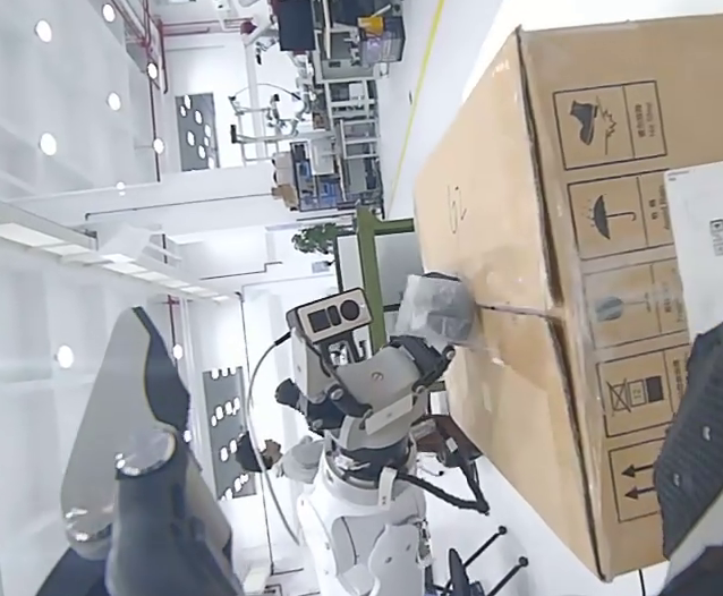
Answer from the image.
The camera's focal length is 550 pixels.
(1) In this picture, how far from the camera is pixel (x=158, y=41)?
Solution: The estimated depth of pixel (x=158, y=41) from the camera is 662.2 cm.
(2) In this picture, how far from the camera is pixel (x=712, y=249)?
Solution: The estimated depth of pixel (x=712, y=249) from the camera is 21.4 cm.
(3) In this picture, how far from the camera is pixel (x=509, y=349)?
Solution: The estimated depth of pixel (x=509, y=349) from the camera is 29.7 cm.
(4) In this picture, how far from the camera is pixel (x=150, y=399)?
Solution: The estimated depth of pixel (x=150, y=399) from the camera is 10.2 cm.
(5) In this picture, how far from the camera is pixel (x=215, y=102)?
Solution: The estimated depth of pixel (x=215, y=102) from the camera is 654.4 cm.
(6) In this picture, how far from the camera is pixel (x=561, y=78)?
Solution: The estimated depth of pixel (x=561, y=78) from the camera is 20.9 cm.
